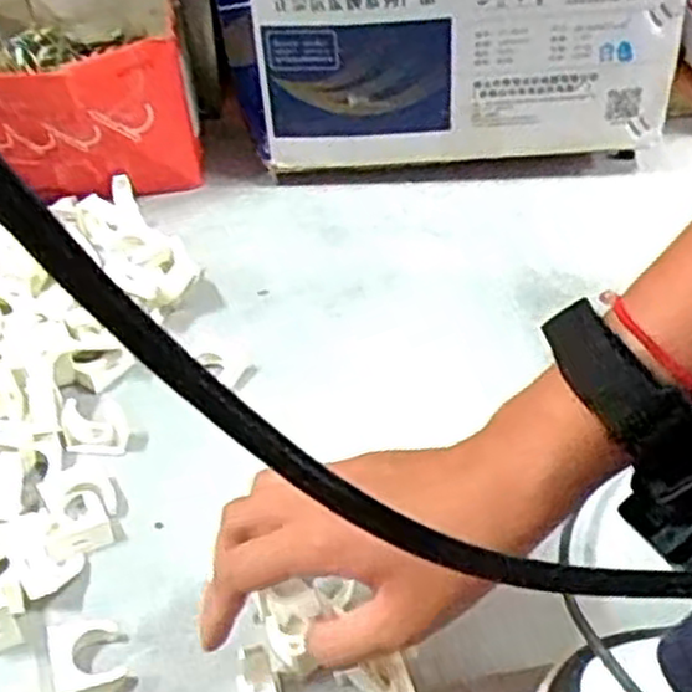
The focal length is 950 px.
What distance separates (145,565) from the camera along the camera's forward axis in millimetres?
479

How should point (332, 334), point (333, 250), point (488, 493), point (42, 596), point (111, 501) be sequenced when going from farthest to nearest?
point (333, 250) → point (332, 334) → point (111, 501) → point (42, 596) → point (488, 493)

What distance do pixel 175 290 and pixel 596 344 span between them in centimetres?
32.2

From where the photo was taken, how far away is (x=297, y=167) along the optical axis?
27.85 inches

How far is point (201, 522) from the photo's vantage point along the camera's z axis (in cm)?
49.8

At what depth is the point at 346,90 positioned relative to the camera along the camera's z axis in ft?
2.177

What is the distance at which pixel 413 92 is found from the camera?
26.10 inches

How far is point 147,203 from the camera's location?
70.4cm

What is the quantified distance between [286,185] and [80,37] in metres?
0.197

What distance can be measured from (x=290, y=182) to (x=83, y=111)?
0.529ft

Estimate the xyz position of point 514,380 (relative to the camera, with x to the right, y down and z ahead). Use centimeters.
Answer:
(10.6, 2.2, 60.1)

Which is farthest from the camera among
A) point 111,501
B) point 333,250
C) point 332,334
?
point 333,250

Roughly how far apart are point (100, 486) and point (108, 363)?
88mm

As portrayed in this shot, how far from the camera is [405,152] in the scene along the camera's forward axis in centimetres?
69.8

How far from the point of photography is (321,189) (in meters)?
0.712

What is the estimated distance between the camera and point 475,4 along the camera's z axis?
24.37 inches

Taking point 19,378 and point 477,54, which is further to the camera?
point 477,54

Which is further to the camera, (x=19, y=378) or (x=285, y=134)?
(x=285, y=134)

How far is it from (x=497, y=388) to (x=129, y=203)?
0.290m

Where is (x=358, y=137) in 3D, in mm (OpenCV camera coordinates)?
(9, -152, 688)

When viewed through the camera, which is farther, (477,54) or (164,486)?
(477,54)

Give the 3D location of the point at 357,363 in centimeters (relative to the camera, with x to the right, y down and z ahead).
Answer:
(0.7, 1.1, 59.4)

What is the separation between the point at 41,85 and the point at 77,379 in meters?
0.197
